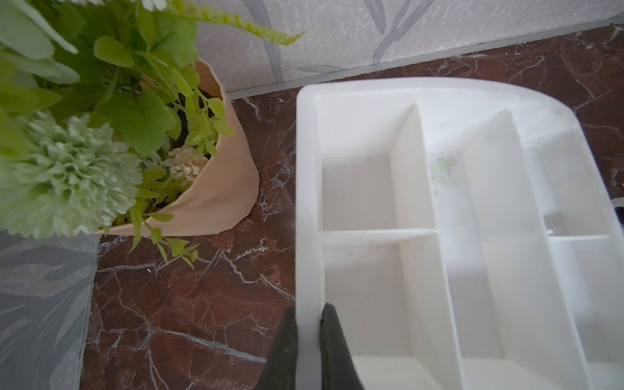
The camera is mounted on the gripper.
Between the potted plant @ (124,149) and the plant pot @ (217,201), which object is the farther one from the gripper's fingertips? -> plant pot
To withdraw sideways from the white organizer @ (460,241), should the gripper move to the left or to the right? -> left
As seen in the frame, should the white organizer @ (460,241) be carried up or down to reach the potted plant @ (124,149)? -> up
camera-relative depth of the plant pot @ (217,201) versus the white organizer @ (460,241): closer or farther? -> farther
